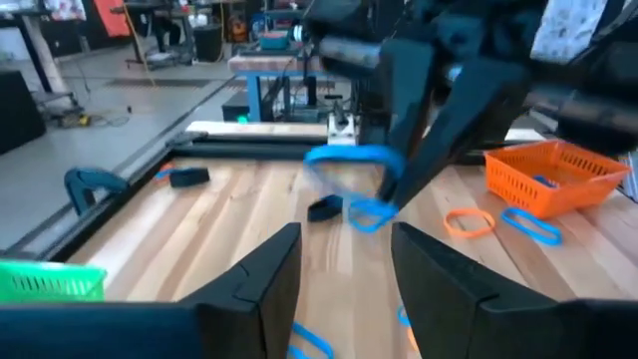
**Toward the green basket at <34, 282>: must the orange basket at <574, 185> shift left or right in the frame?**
left

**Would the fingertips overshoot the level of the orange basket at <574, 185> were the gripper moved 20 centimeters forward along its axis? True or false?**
false

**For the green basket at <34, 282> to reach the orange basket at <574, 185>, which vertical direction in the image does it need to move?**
up

